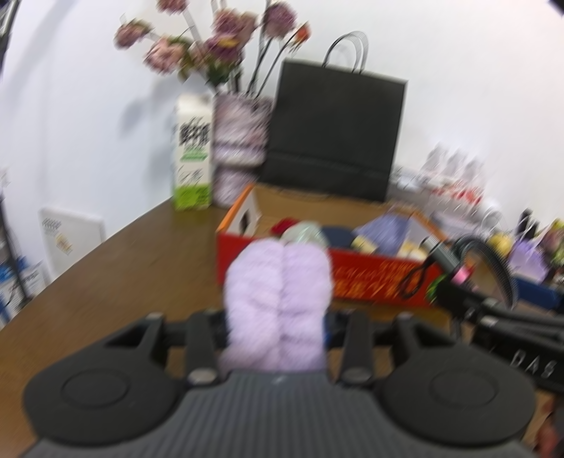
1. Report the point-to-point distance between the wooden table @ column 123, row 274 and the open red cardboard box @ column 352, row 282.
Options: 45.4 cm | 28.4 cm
28.4 cm
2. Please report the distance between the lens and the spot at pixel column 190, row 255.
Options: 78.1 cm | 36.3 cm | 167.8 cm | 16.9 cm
36.3 cm
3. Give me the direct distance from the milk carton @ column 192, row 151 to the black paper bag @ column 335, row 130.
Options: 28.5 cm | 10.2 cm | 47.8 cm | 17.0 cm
28.5 cm
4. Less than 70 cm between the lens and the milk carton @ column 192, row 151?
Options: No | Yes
Yes
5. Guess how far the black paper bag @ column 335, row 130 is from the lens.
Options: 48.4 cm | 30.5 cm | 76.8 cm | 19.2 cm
48.4 cm
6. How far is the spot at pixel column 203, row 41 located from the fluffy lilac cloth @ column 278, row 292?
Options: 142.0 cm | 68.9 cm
68.9 cm
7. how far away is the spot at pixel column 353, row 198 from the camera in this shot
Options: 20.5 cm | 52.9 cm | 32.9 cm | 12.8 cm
52.9 cm
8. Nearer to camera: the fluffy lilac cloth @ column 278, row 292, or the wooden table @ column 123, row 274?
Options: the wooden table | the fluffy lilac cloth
the fluffy lilac cloth
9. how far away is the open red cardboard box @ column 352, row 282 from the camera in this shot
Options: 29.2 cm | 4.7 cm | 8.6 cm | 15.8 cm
29.2 cm
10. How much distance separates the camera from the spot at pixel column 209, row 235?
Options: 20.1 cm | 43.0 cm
43.0 cm
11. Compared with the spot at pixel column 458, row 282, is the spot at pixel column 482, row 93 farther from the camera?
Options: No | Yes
Yes
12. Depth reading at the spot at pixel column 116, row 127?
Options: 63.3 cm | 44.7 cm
63.3 cm
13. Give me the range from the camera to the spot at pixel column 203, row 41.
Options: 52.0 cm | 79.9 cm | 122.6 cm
52.0 cm
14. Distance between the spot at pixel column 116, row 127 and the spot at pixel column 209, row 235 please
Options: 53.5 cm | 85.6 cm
53.5 cm
